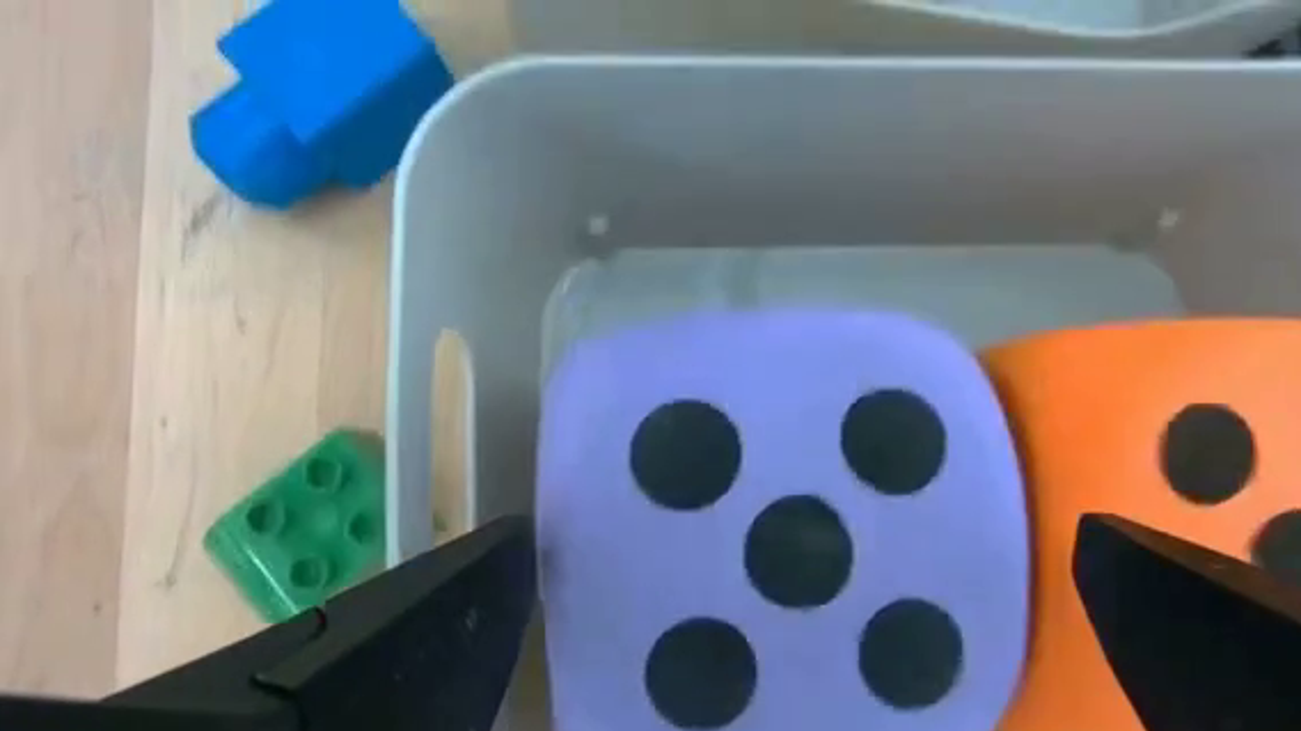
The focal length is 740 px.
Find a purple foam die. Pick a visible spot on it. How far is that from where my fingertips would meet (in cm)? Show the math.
Where the fingertips would meet: pixel (802, 543), depth ≈ 10.9 cm
Purple foam die: pixel (775, 539), depth ≈ 11.1 cm
Forward = object depth − fingertip depth = 11.1 − 10.9 = 0.2 cm
Right of the fingertips ≈ -0.4 cm
Down from the fingertips ≈ 0.0 cm
Distance = √(forward² + right² + down²) = √(0.2² + (-0.4)² + 0.0²) = 0.4 cm
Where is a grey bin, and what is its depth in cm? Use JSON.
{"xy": [463, 159], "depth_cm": 12.2}
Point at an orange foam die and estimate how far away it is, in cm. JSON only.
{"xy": [1235, 528], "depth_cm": 11.6}
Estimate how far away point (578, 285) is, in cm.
19.4
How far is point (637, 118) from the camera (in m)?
0.13
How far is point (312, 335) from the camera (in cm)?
19.0
